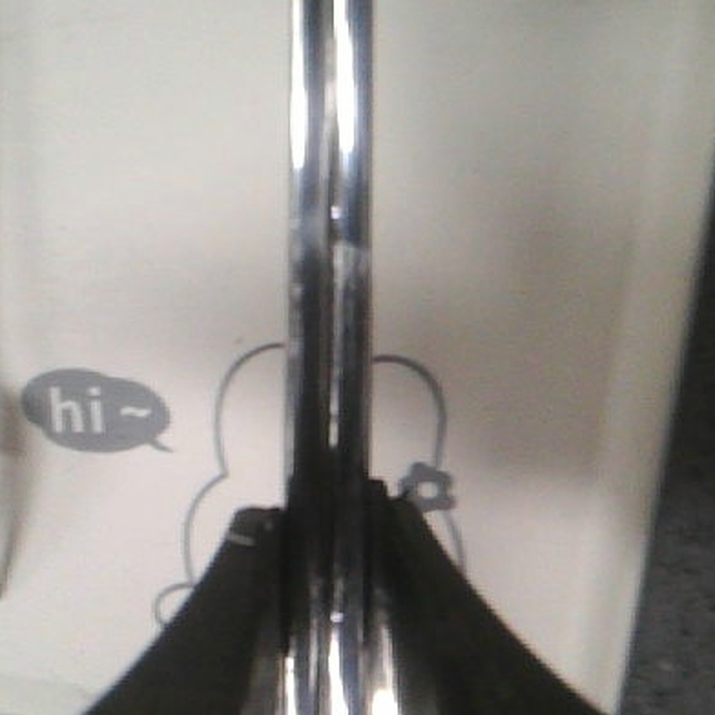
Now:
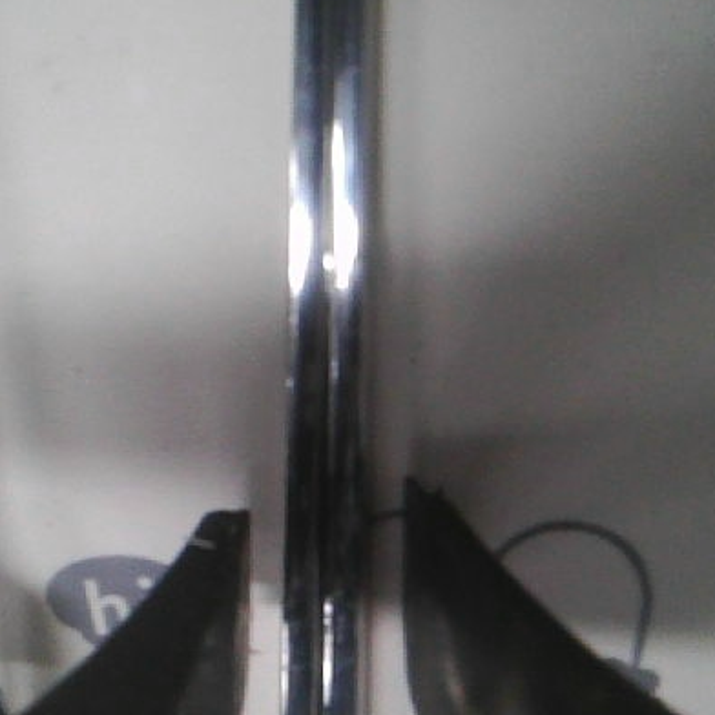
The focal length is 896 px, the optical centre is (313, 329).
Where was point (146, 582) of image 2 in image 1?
[95, 391]
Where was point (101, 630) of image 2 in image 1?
[58, 427]
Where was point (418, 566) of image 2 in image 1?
on the gripper
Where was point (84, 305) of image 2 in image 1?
[73, 183]
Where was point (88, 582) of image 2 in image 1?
[53, 389]
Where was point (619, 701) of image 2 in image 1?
on the gripper
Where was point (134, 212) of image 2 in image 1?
[112, 122]
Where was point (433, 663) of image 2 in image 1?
on the gripper
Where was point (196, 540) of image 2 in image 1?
on the gripper
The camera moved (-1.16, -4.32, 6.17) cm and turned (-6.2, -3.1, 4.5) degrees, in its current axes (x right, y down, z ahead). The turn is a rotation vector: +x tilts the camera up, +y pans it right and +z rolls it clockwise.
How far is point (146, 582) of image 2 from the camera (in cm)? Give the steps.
Match in image 1: (95, 391)
Lens distortion: small
With the camera's turn undone = (95, 391) rotated by (6.2, 3.1, -4.5) degrees = (148, 309)
Parallax in y = 309 - 582 = -273 px
Pixels from centre = 309 - 329 = -20 px
Depth = (focal length × move down - pixels from centre × move ahead) / parallax = (896 × (-4.32) - (-20) × 6.17) / (-273) = (-3870.72 - (-123.4)) / (-273) = -3747.32 / (-273) = 13.7 cm
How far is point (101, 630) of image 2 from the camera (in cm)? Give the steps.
Match in image 1: (58, 427)
Lens distortion: small
With the camera's turn undone = (58, 427) rotated by (6.2, 3.1, -4.5) degrees = (116, 346)
Parallax in y = 346 - 630 = -284 px
Pixels from centre = 346 - 329 = 17 px
Depth = (focal length × move down - pixels from centre × move ahead) / parallax = (896 × (-4.32) - 17 × 6.17) / (-284) = (-3870.72 - 104.89) / (-284) = -3975.61 / (-284) = 14.0 cm
